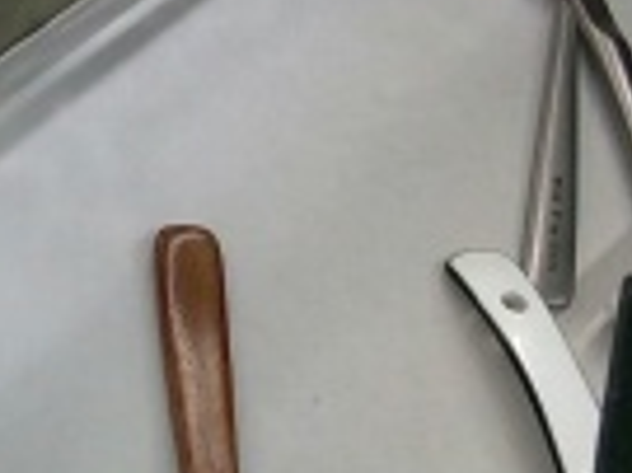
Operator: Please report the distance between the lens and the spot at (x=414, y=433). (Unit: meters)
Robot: 0.232 meters
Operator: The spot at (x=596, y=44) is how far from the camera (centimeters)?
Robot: 30.3 centimeters
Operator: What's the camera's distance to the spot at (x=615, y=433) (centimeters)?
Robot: 10.0 centimeters
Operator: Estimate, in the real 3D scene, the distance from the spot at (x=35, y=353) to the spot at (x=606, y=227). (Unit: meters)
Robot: 0.151 meters
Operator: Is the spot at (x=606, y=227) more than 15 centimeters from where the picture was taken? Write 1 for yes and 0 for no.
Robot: 1
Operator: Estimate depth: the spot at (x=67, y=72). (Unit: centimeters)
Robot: 26.1 centimeters
